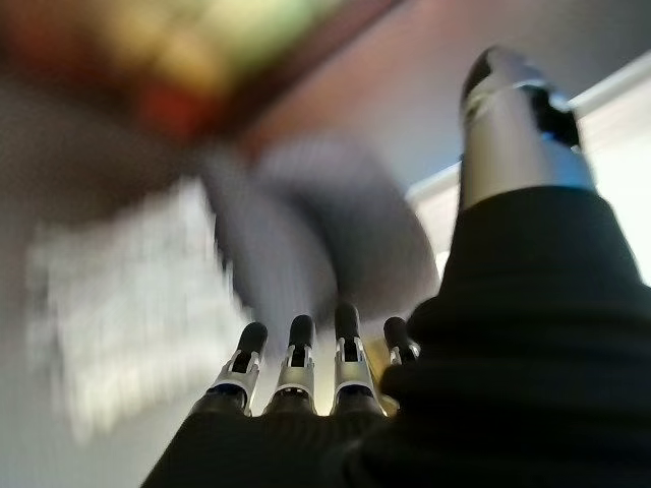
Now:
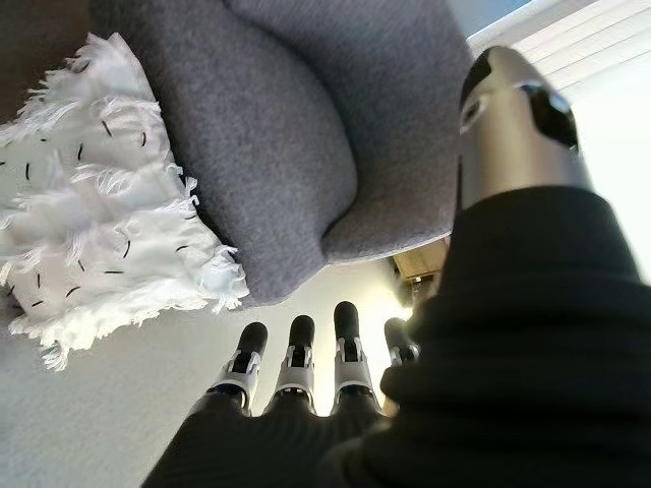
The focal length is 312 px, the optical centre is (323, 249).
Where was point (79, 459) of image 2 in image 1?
out of view
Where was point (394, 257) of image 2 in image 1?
hidden
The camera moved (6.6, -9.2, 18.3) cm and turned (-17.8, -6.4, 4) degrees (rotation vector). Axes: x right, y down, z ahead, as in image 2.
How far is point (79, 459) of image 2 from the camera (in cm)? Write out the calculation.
Same point in image 1: out of view, so can't triangulate
Depth by eye ~ 52.9 cm
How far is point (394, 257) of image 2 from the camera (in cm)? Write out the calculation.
Same point in image 1: hidden, so can't triangulate
Depth by eye ~ 194.3 cm
